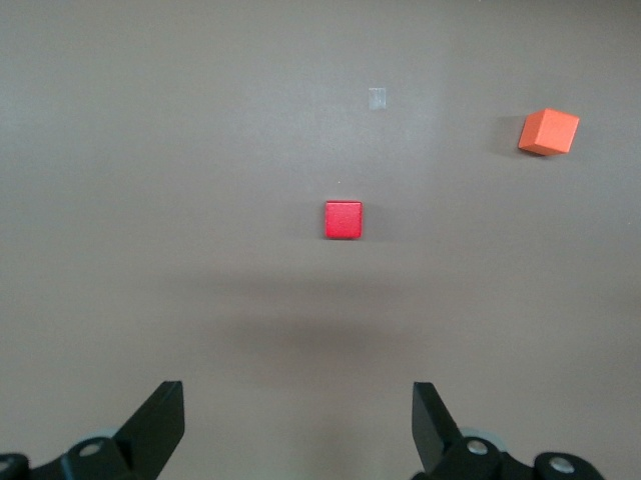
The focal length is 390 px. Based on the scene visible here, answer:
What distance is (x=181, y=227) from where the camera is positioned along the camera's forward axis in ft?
1.904

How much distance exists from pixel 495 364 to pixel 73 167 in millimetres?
713

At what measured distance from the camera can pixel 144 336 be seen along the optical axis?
0.606m

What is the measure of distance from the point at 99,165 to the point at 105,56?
0.501ft

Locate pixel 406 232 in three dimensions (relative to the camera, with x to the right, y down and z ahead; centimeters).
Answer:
(12.4, -1.8, 58.5)

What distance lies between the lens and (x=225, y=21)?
1.760ft

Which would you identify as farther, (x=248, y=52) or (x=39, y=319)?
(x=39, y=319)

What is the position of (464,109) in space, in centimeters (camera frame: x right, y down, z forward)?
(20.3, -19.5, 55.8)

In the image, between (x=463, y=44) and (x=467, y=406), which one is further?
(x=467, y=406)

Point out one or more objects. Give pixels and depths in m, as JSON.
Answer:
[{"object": "red block", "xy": [344, 220], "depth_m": 0.536}]

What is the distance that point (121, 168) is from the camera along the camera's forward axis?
1.859ft

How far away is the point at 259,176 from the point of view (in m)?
0.570

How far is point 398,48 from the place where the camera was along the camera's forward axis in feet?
1.784

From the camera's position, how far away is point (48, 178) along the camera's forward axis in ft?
1.863

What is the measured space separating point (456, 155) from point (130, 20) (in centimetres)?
49.9

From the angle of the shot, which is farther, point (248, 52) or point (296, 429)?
point (296, 429)

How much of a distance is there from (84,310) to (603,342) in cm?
82.0

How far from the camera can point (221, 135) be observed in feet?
1.840
